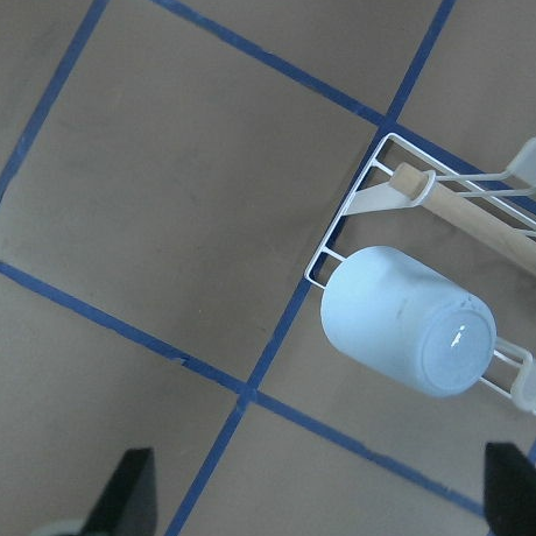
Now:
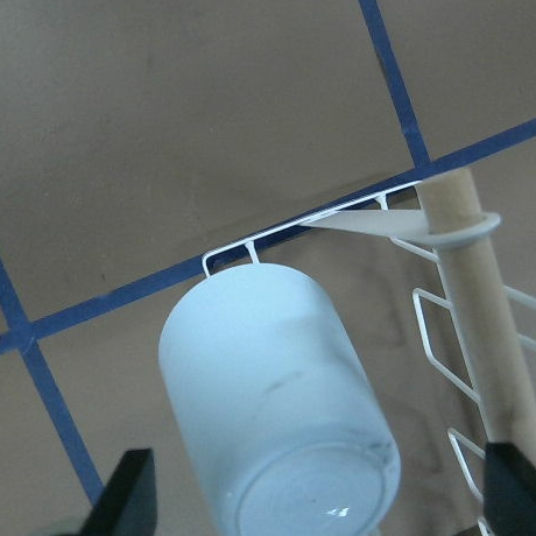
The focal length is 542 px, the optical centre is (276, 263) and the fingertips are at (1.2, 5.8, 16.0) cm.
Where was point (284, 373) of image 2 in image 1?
[399, 304]
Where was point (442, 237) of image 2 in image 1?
[417, 199]
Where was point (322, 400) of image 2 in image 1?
[424, 302]
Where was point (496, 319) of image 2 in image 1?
[469, 216]
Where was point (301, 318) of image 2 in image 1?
[386, 273]
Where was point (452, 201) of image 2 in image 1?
[408, 183]
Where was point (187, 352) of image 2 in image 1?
[348, 331]
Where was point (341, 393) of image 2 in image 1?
[432, 292]
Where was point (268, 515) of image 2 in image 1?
[440, 368]
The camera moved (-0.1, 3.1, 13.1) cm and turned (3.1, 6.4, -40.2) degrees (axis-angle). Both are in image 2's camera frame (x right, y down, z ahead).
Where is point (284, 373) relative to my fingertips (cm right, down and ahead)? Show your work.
In image 1: (399, 304)
Lens distortion: small
With the camera's turn undone = (399, 304) rotated by (-3.1, -6.4, 40.2) degrees = (278, 380)
Parallax in y = 380 - 373 = 7 px, too small to triangulate
Depth ≈ 16.5 cm
Right of the camera = (x - centre x) · depth / focal length = (284 - 276) · 16.5 / 542 = 0.2 cm
Down from the camera = (y - centre y) · depth / focal length = (373 - 263) · 16.5 / 542 = 3.3 cm
Offset = (right, down, depth) - fingertips = (0.2, 3.3, 16.5) - (1.2, 5.8, 16.0) = (-1.0, -2.5, 0.5) cm
Between the fingers? no
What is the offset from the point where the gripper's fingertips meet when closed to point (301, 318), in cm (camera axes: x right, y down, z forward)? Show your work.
In image 1: (386, 273)
Lens distortion: small
With the camera's turn undone = (386, 273) rotated by (-3.1, -6.4, 40.2) degrees = (287, 348)
Parallax in y = 348 - 318 = 30 px
Pixels from centre = 348 - 263 = 85 px
Depth = (focal length · move down - pixels from centre · move ahead) / parallax = (542 · 3.1 - 85 · 13.1) / 30 = (1680.2 - 1113.5) / 30 = 566.7 / 30 = 18.9 cm
Right of the camera = (x - centre x) · depth / focal length = (301 - 276) · 18.9 / 542 = 0.9 cm
Down from the camera = (y - centre y) · depth / focal length = (318 - 263) · 18.9 / 542 = 1.9 cm
Offset = (right, down, depth) - fingertips = (0.9, 1.9, 18.9) - (1.2, 5.8, 16.0) = (-0.3, -3.9, 2.9) cm
Between the fingers? no
